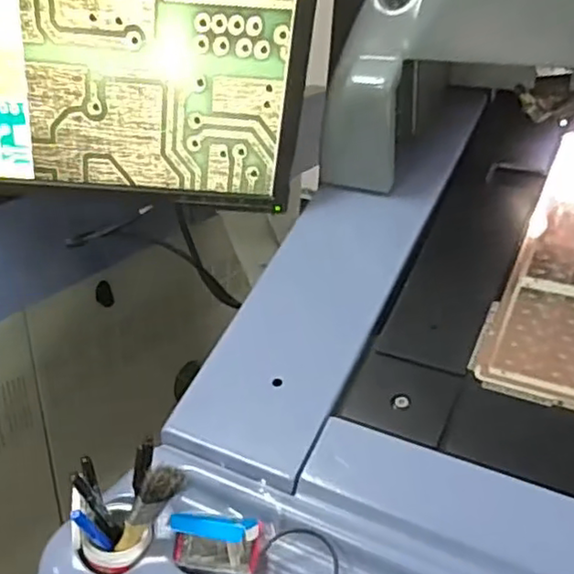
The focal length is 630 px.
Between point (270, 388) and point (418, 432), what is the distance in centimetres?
12.6

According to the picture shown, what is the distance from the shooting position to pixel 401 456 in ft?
1.63

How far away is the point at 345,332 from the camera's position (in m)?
0.58

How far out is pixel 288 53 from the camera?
2.060 ft

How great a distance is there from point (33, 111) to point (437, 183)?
16.56 inches

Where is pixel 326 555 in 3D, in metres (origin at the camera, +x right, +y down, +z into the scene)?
(0.027, 0.199, 0.455)

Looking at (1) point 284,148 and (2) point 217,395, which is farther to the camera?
(1) point 284,148

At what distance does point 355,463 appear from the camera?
49.7 cm

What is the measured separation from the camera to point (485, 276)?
61.1 cm

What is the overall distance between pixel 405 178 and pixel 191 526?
17.18 inches

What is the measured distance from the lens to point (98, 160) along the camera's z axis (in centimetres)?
66.1

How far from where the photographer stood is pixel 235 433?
51.9 cm

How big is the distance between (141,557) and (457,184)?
499 mm

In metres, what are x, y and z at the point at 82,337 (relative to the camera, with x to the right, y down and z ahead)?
(-0.358, 0.091, 1.050)

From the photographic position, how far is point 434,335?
57.5 centimetres

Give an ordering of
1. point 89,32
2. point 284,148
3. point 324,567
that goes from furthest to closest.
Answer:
point 284,148
point 89,32
point 324,567

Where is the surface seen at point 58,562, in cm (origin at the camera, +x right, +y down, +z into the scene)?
(-18.1, 22.0, 45.8)

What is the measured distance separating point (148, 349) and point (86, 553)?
753 millimetres

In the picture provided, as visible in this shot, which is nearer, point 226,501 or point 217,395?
point 226,501

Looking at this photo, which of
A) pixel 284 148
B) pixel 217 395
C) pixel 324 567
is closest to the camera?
pixel 324 567

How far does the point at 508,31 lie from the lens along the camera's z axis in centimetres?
152.9

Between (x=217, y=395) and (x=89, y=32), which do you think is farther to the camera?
(x=89, y=32)

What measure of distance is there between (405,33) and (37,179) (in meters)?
0.39
